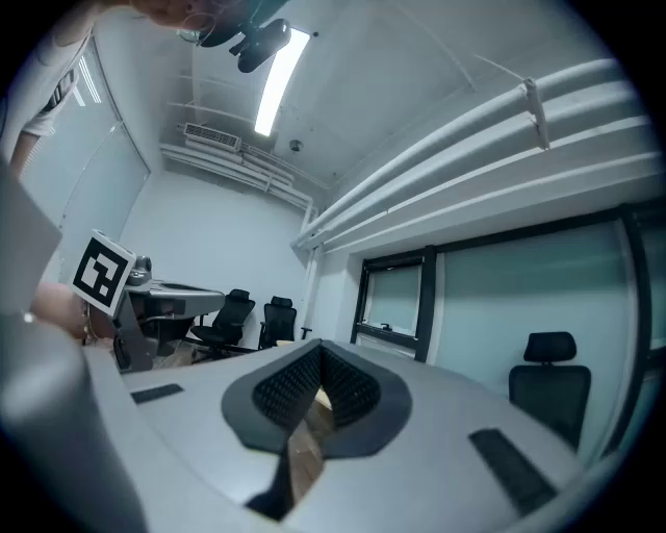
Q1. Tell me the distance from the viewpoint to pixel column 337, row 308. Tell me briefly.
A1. About 1.86m from the camera.

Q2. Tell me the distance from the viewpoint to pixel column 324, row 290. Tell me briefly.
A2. About 2.27m from the camera.

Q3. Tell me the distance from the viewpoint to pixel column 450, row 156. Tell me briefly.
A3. About 0.66m from the camera.

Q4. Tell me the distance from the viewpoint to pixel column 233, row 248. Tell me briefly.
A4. About 2.22m from the camera.

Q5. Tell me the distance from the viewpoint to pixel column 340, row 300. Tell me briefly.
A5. About 1.85m from the camera.

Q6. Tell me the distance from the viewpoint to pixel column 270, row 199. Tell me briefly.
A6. About 2.59m from the camera.

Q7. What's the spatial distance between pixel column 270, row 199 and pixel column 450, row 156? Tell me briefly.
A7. Looks like 2.66m.

